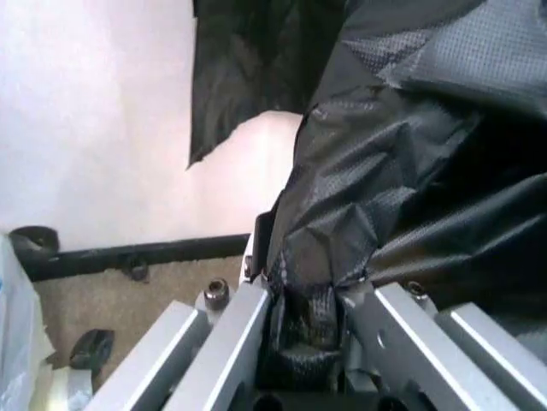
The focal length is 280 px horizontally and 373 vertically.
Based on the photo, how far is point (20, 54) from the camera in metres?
0.314

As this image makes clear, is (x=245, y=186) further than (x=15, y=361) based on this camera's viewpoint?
Yes

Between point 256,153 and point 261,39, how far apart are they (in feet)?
0.581

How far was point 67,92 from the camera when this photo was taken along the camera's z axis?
0.350 meters

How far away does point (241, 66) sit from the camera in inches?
13.35

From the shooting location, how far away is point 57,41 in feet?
1.036

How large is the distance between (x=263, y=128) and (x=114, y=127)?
22.4 centimetres

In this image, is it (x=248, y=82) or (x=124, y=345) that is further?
(x=124, y=345)

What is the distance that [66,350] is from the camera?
47.0cm

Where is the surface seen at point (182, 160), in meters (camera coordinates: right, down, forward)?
(-0.150, -0.059, 0.460)

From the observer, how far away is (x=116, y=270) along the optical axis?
1.826 ft

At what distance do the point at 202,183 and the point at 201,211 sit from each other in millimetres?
60

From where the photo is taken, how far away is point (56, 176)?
0.416m

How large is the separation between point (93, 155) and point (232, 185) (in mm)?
226

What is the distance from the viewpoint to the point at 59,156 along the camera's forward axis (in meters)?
0.397

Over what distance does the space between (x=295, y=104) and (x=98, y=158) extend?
12.04 inches

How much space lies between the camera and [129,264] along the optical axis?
547 mm

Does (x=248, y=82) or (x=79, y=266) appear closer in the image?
(x=248, y=82)

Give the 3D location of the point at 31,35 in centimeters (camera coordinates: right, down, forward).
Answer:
(-27.0, -14.4, 30.6)

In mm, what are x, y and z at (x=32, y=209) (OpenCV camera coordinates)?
(-382, 2, 436)

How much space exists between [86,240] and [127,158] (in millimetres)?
172
